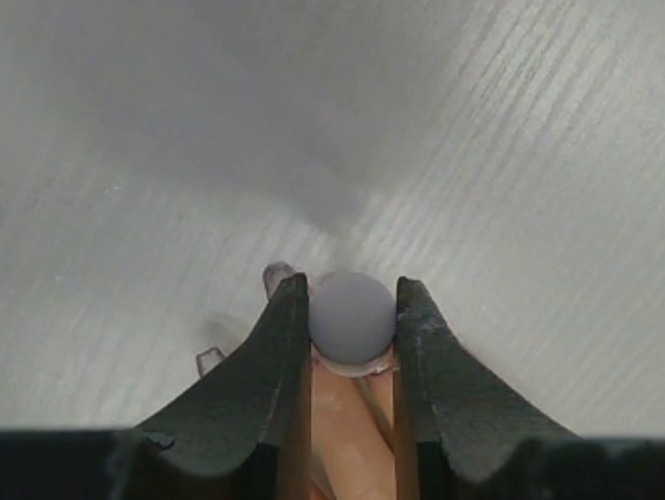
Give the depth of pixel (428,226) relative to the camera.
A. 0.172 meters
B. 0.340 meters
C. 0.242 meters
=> A
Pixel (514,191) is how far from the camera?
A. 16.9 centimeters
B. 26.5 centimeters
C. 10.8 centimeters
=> A
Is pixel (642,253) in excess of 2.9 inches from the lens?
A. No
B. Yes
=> B
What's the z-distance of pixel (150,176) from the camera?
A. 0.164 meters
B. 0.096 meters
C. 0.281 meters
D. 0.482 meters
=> A
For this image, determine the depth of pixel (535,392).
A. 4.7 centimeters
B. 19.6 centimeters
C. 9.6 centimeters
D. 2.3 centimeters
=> B
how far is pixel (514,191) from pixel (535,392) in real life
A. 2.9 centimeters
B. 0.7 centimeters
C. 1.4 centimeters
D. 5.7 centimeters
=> D
